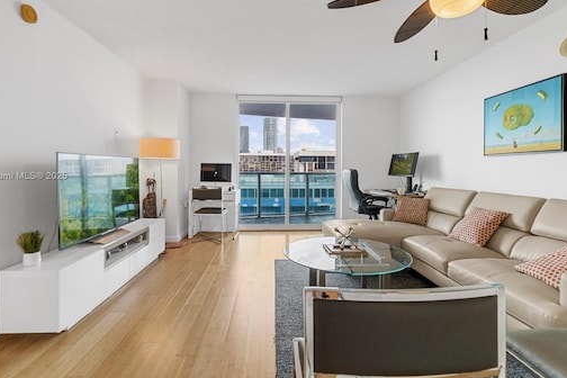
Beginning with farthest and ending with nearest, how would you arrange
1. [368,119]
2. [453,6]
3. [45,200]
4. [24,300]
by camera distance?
[368,119] > [45,200] > [24,300] > [453,6]

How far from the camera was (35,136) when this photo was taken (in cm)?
254

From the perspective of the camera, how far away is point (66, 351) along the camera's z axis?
207cm

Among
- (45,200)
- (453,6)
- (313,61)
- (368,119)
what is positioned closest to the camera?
(453,6)

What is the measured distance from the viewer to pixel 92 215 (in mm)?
2861

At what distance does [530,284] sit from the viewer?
205 centimetres

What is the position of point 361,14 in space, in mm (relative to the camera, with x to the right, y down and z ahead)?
(675, -1515, 2713)

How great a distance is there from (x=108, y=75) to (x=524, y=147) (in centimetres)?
447

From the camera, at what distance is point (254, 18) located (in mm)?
2791

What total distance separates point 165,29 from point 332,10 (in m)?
1.60

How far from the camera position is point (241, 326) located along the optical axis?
7.89 feet

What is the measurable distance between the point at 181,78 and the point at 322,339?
15.3 ft

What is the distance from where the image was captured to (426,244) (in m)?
3.12

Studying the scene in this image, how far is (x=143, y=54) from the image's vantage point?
373 centimetres

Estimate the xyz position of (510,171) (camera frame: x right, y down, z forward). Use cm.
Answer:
(234, -18, 330)

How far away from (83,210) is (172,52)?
2016 mm

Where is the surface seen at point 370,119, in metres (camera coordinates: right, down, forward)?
(1.63, -1.30, 5.96)

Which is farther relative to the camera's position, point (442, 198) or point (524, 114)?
point (442, 198)

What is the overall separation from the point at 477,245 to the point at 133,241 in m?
3.49

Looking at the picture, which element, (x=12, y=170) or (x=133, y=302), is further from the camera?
(x=133, y=302)

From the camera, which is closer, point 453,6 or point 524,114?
point 453,6

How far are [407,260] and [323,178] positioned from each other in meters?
3.84

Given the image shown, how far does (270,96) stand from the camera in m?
5.74
